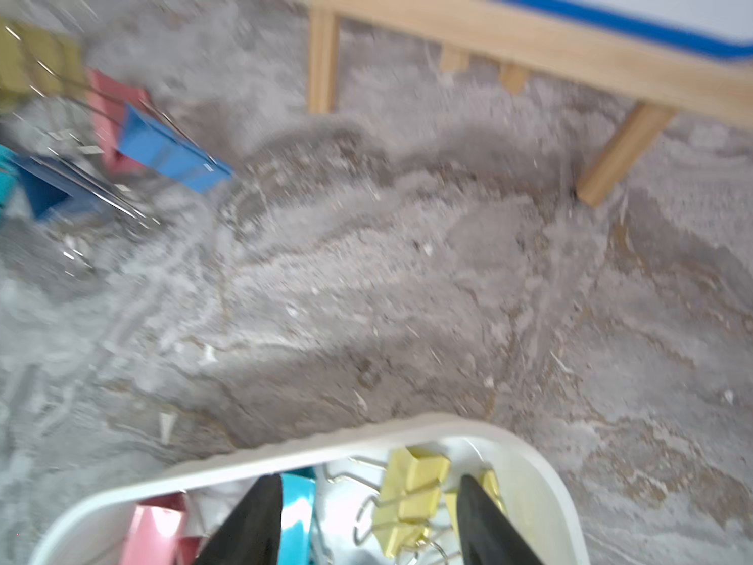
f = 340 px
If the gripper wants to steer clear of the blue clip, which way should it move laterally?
right

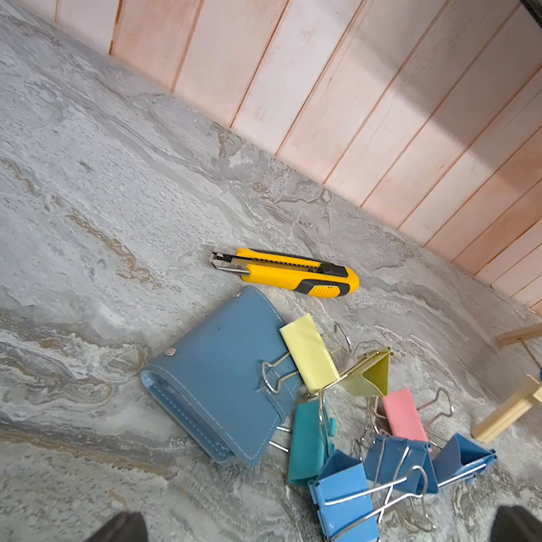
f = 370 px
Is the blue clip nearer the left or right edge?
right

